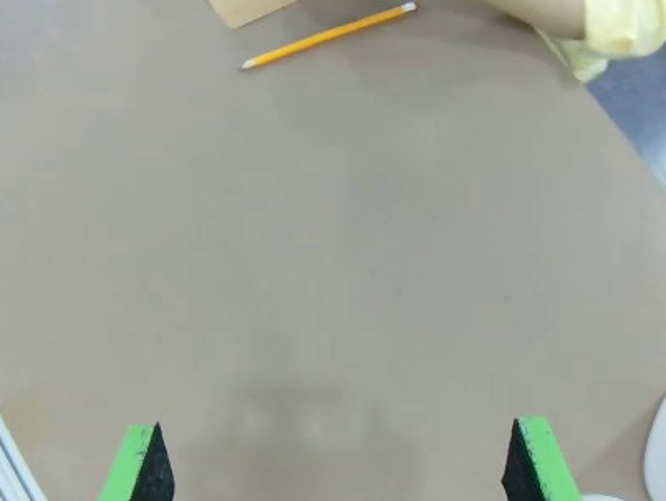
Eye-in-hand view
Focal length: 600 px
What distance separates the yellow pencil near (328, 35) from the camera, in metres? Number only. 0.522
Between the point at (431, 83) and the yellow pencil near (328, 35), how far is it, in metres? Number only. 0.102
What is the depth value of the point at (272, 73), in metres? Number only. 0.512
